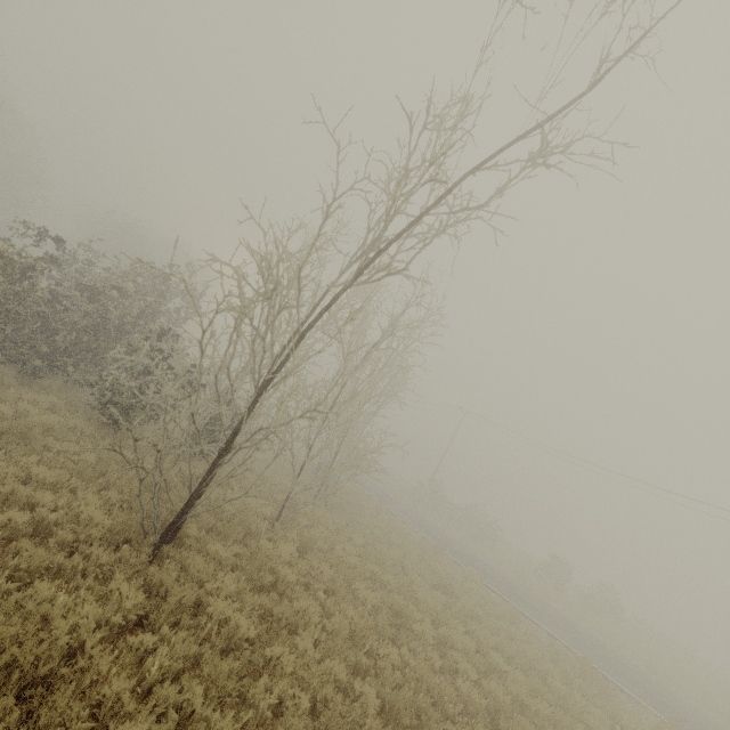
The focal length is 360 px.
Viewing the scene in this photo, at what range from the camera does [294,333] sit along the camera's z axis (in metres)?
8.40

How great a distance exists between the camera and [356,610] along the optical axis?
8.97 meters

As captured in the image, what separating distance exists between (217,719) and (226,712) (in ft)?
1.04

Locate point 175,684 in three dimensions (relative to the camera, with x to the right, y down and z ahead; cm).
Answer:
(-233, 392, 448)

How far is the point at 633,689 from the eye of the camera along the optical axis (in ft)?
46.5

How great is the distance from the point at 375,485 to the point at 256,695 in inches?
1227

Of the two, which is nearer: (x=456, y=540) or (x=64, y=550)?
(x=64, y=550)

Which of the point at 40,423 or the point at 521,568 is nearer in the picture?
the point at 40,423

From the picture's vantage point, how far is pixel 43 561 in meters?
5.63

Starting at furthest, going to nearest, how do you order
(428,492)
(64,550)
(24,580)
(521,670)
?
(428,492)
(521,670)
(64,550)
(24,580)

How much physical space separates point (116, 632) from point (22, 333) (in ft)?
40.0

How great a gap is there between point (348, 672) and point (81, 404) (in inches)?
492

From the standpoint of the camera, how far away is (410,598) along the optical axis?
11.0 m

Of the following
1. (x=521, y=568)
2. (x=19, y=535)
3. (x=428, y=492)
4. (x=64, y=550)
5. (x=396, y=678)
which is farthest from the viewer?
(x=428, y=492)

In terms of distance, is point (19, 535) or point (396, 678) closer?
point (19, 535)

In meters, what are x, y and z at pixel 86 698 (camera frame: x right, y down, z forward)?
(-3.18, 3.80, 4.16)

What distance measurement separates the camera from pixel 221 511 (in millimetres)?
10867

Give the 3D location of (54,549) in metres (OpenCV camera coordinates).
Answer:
(-4.69, 2.78, 5.51)

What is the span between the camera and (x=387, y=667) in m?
7.12
